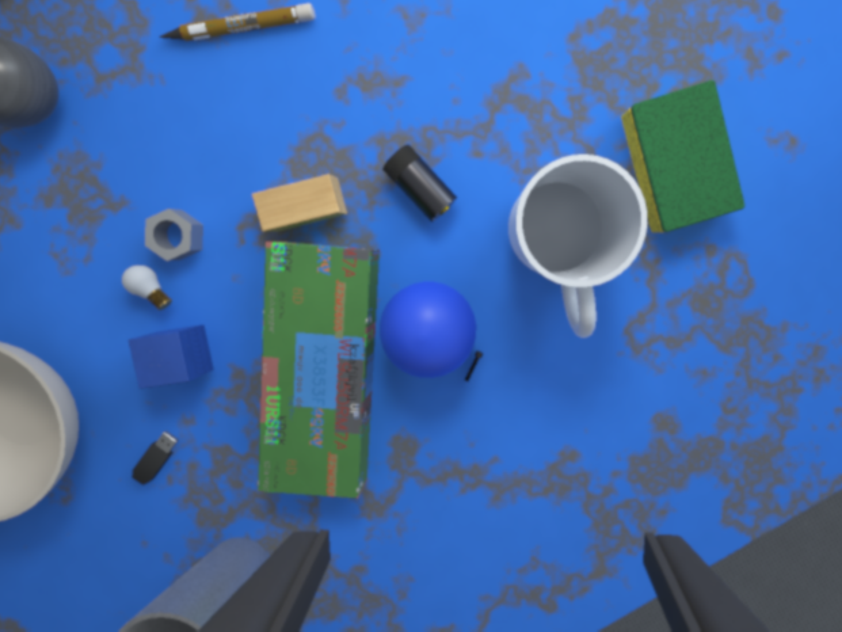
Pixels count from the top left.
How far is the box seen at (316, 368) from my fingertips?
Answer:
11.6 in
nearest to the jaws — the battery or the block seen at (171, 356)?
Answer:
The battery
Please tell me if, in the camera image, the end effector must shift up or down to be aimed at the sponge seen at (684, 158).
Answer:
Up
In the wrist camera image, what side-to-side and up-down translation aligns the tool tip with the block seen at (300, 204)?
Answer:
Left: 5.1 in, up: 2.4 in
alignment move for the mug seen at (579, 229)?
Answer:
Right: 2.6 in, up: 1.7 in
